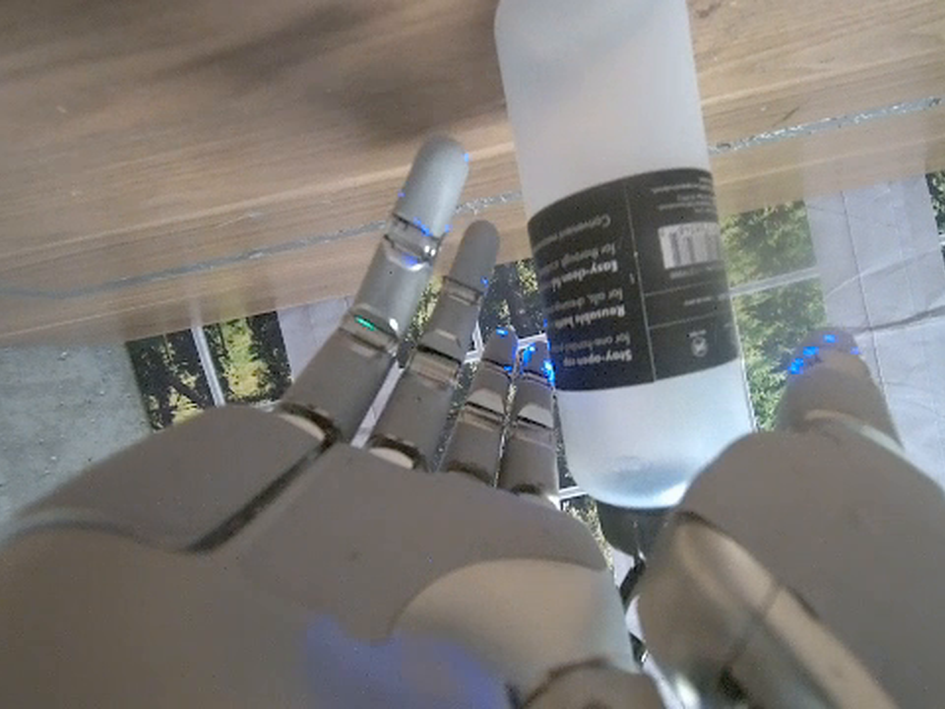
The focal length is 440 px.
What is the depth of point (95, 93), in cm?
14.1
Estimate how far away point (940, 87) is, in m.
0.28
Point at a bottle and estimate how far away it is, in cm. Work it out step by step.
Location: (595, 56)
Edge pixels: (533, 261), (720, 232)
Size in the image = sqrt((720 - 533)^2 + (261 - 232)^2) = 189 px
Physical size ≈ 5.3 cm
Distance = focal length * physical size / size in the image = 440 * 5.3 / 189 = 12.3 cm
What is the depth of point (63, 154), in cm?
16.9
